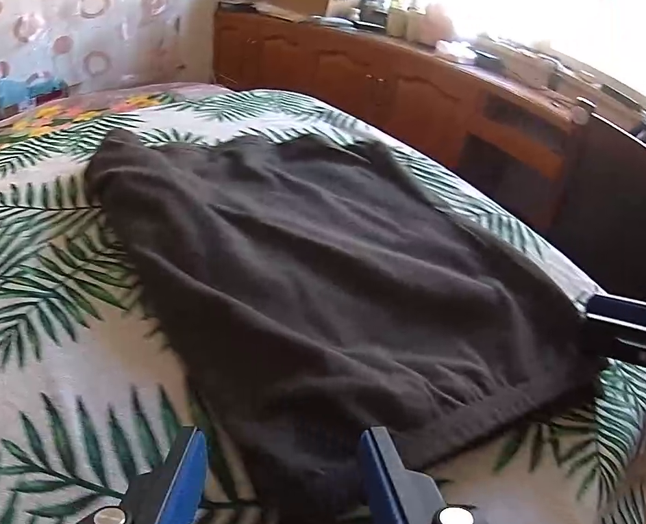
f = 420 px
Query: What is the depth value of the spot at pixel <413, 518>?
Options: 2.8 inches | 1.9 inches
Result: 2.8 inches
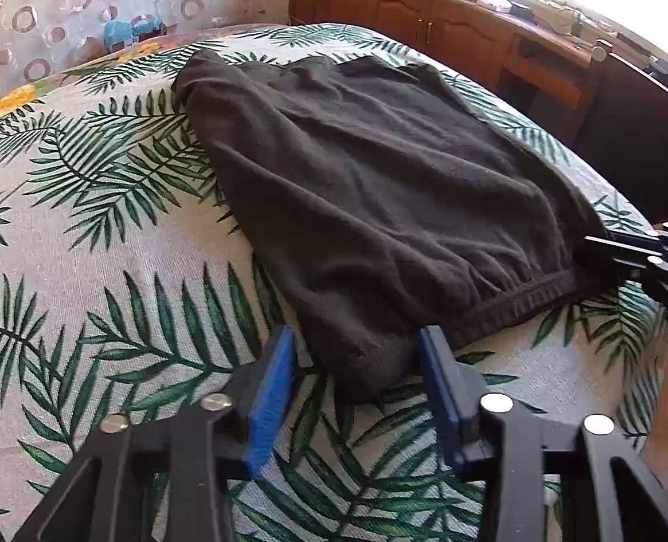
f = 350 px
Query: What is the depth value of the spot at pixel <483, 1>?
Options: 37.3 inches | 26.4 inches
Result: 37.3 inches
